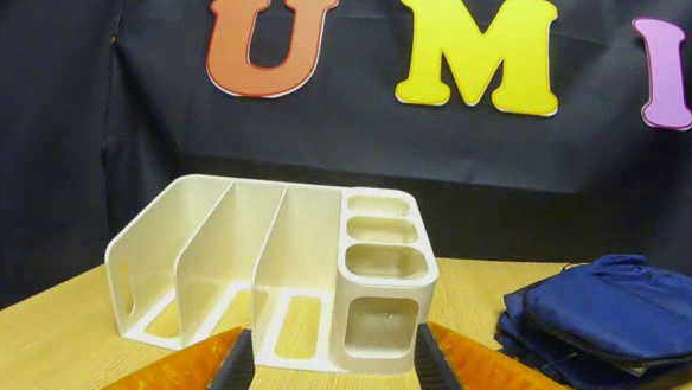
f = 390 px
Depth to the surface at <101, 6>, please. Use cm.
67.7
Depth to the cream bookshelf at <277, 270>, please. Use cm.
54.5
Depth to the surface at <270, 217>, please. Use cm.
53.0
